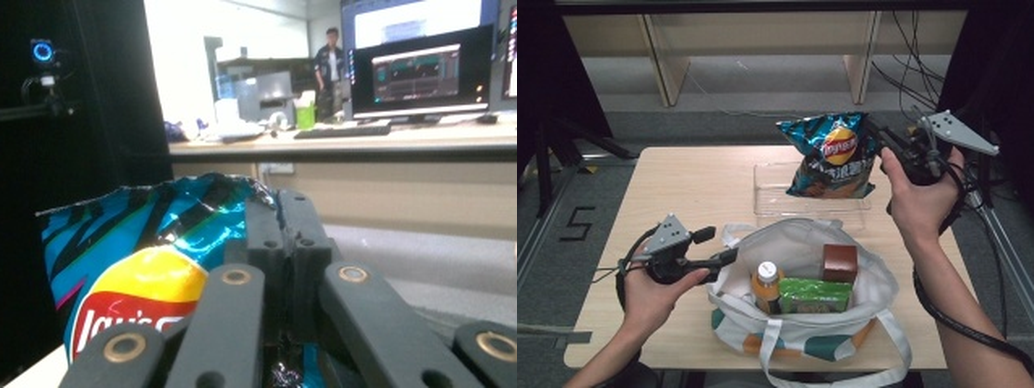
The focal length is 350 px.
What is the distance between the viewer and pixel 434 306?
5.112 ft

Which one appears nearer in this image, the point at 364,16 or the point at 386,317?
the point at 386,317

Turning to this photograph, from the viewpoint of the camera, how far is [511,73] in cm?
147.1

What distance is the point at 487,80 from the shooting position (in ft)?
5.067

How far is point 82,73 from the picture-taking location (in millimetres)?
1341

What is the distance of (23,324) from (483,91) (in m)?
2.068

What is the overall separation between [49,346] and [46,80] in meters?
1.008

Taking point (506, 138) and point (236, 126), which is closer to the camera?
point (506, 138)

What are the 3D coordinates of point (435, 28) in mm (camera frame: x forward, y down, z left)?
(1575, -729, -776)

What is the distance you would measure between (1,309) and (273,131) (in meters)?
1.374

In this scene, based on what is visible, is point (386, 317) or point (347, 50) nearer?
point (386, 317)

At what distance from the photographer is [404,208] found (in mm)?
1512

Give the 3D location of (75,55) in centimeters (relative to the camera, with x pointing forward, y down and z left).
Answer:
(132.4, -53.6, 71.2)

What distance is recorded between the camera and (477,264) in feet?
6.002

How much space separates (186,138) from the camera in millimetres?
2010

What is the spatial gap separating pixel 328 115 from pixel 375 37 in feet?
1.459

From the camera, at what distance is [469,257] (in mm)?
1891

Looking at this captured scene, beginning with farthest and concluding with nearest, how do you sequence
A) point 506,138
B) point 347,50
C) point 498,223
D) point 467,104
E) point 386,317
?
point 347,50, point 467,104, point 498,223, point 506,138, point 386,317

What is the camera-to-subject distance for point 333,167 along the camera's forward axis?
1.585 meters

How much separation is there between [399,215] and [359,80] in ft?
2.345

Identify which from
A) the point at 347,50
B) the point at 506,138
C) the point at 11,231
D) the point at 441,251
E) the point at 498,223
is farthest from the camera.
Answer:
the point at 441,251

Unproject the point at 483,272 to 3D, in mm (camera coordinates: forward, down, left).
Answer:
(1756, 383, -1098)

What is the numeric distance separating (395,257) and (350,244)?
28.5cm
